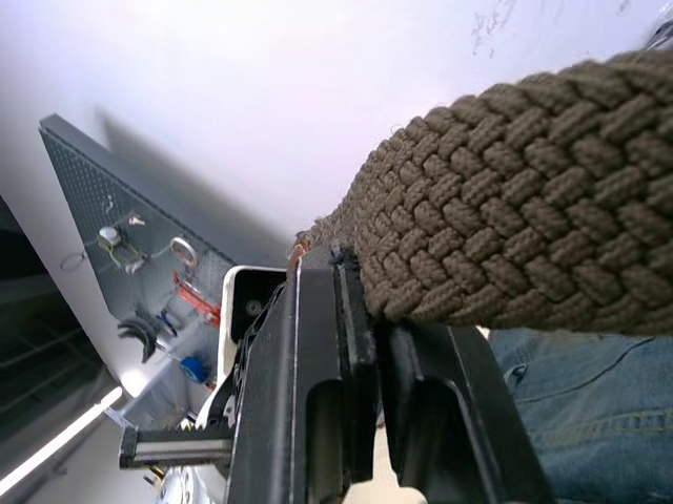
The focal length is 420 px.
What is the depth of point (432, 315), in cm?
6.2
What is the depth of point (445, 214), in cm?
6.2
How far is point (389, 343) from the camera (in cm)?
6.5
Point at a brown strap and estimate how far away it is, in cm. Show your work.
Location: (515, 209)
Endpoints: (490, 88), (490, 326)
Size in the image = 326 - 88 = 238 px
Real size ≈ 3.7 cm
Distance = focal length × real size / size in the image = 420 × 3.7 / 238 = 6.5 cm
